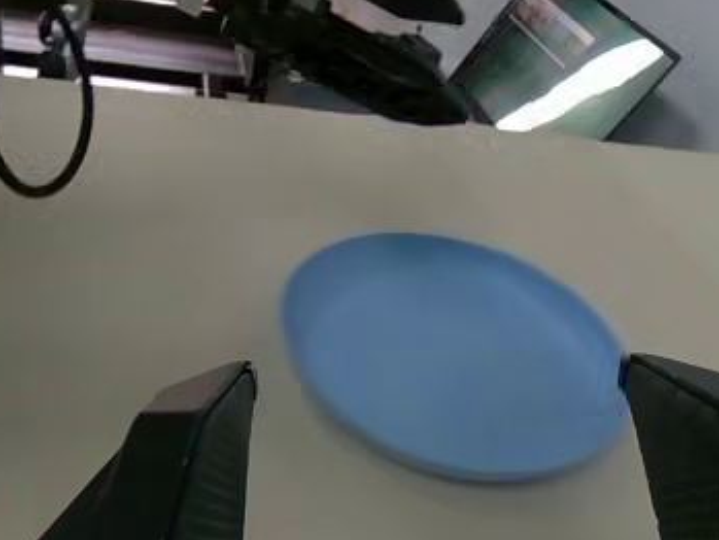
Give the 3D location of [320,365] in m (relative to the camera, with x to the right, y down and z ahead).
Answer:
(-0.019, 0.047, 0.395)

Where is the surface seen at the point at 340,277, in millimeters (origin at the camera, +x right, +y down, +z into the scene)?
(-10, 5, 451)

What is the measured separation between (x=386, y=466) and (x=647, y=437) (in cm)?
26.7

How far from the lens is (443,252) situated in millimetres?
491

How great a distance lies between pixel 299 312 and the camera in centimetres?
41.3

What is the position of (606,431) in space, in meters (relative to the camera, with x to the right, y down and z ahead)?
(0.120, 0.079, 0.390)

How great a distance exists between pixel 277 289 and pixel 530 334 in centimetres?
14.4

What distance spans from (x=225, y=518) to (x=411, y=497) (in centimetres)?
27.8

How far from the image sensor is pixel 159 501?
6.8cm

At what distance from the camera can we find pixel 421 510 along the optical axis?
0.34m

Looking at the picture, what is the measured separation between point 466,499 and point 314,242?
0.635 ft

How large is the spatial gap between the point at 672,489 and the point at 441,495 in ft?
0.89

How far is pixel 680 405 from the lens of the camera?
0.09 meters

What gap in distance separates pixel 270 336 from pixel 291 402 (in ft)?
0.15

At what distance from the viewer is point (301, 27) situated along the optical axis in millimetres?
311

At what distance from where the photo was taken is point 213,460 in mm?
79

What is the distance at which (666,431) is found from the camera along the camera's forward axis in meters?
0.09

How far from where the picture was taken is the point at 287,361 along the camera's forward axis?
0.40 m
